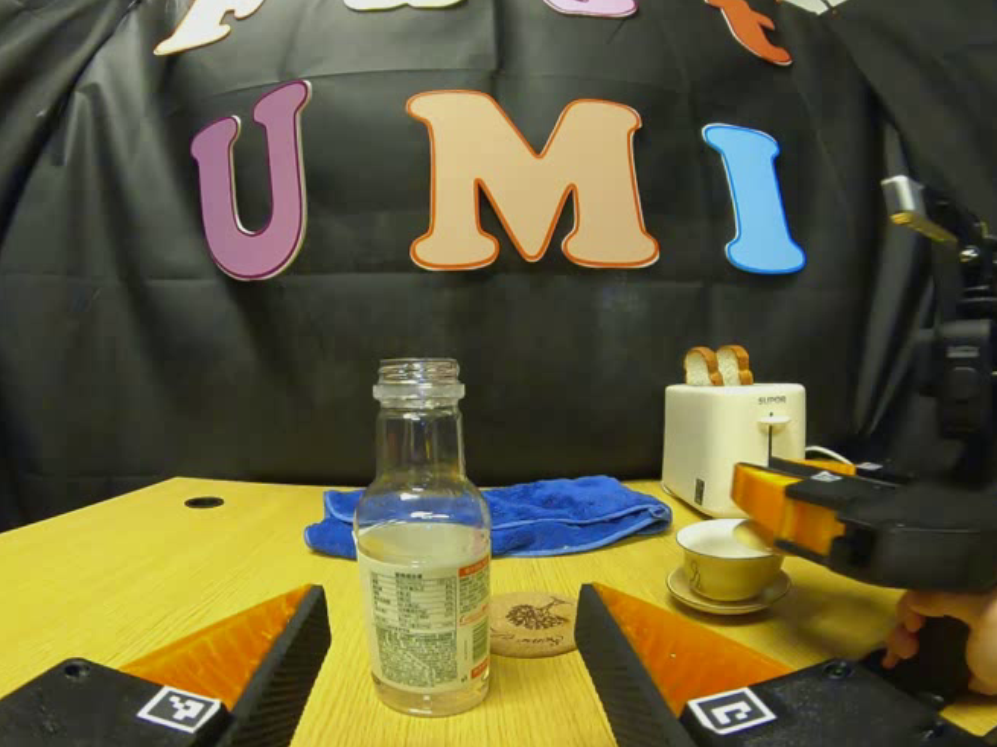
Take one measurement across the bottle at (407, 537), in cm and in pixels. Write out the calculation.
Physical size ~ 5.4 cm
Endpoints: (355, 537), (489, 537)
Size in the image = 489 - 355 = 134 px
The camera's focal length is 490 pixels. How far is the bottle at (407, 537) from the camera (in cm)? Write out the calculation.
Depth = focal length * physical size / size in the image = 490 * 5.4 / 134 = 19.7 cm
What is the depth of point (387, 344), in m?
0.62
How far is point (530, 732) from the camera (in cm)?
17.1
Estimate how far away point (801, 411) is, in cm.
40.2
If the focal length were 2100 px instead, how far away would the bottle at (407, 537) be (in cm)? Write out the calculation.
Depth = focal length * physical size / size in the image = 2100 * 5.4 / 134 = 84.6 cm
